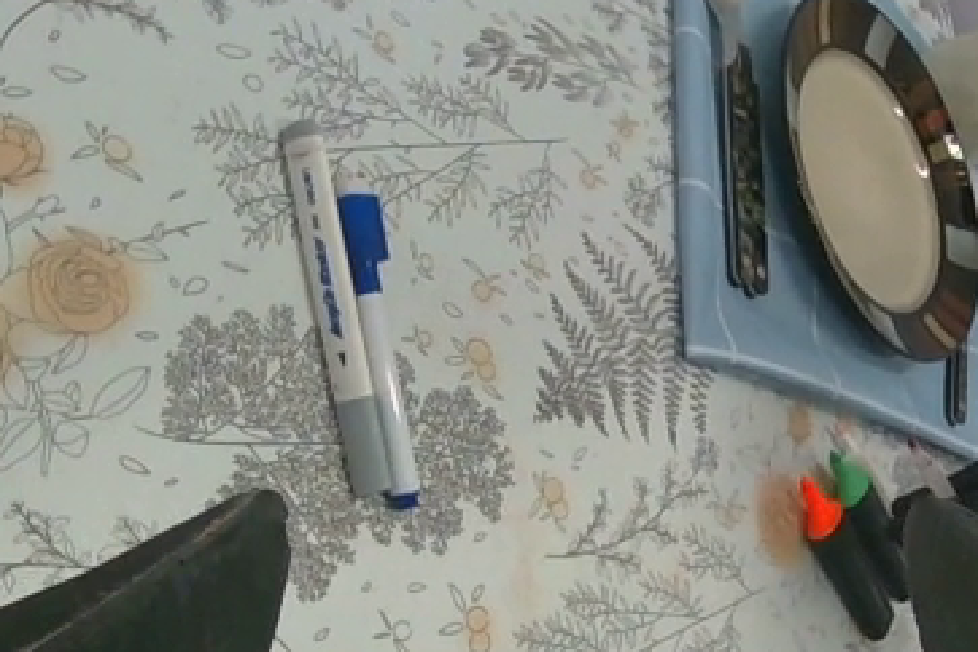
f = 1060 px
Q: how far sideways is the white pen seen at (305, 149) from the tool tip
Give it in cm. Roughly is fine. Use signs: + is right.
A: -9
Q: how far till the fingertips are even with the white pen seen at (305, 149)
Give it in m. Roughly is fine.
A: 0.19
